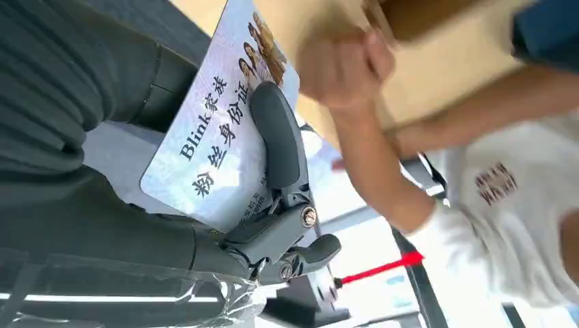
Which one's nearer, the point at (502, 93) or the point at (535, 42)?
the point at (535, 42)
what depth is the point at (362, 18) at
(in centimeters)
31.7 cm
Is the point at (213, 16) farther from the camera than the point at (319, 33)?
no
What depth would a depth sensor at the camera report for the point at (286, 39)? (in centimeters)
31.9 cm
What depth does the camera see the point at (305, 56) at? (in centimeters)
32.8 cm
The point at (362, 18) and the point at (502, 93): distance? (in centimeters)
30.0 cm
